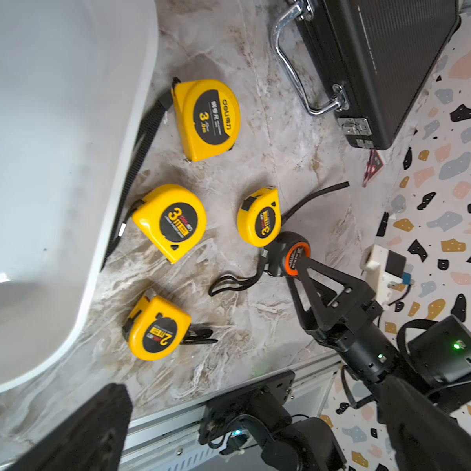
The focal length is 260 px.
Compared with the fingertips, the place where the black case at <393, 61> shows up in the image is higher.
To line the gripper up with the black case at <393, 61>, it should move 15.2 centimeters to the right and 12.6 centimeters up.
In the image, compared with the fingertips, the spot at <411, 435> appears lower.
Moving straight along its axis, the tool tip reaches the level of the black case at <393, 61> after 28.4 centimeters.
